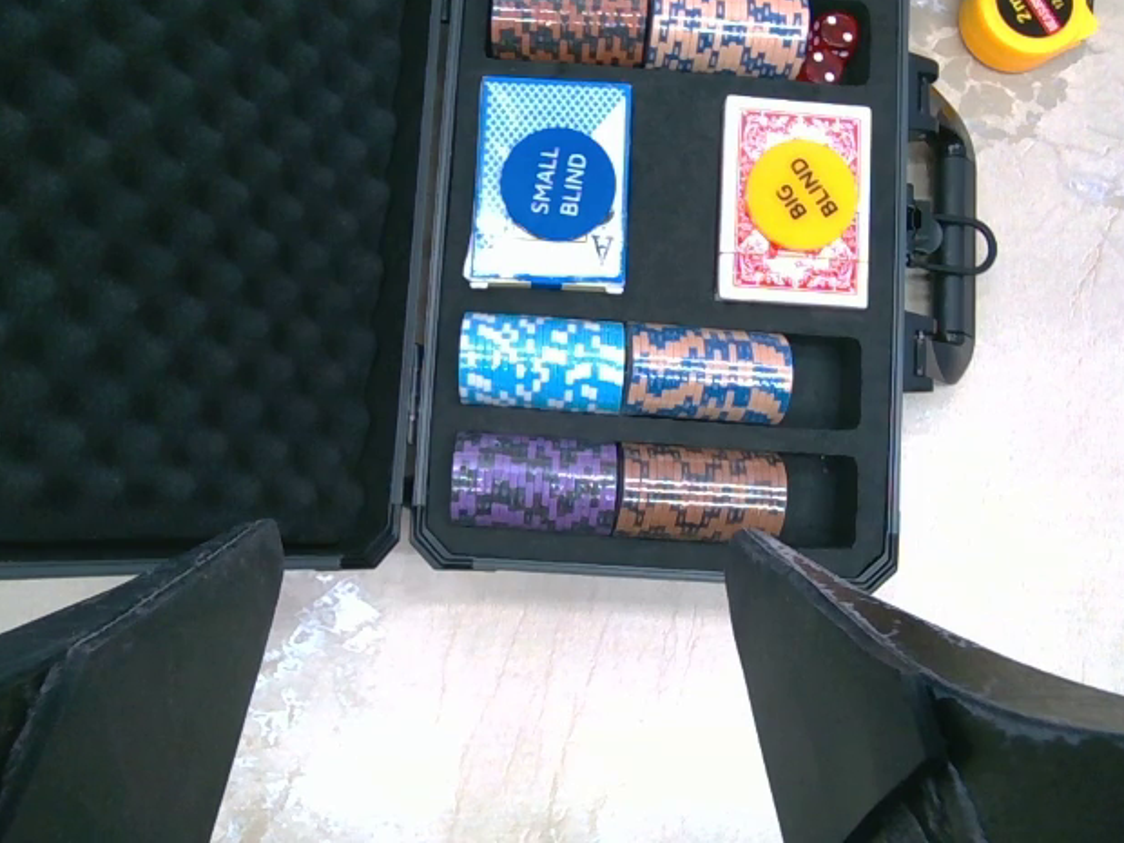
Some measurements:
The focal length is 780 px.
[request] The blue disc at [561, 176] — how wide is it in reality? Give it in centimetres. No need to be exact. Just the number.
[reply] 5
[request] Measured side to side, is the yellow disc at [800, 185] larger than 8 cm? (yes/no)
[reply] no
[request] Tell me the distance between the yellow disc at [800, 185] and the blue disc at [561, 176]. Give it in centimetres. No need to be exact. Just the number.
[reply] 10
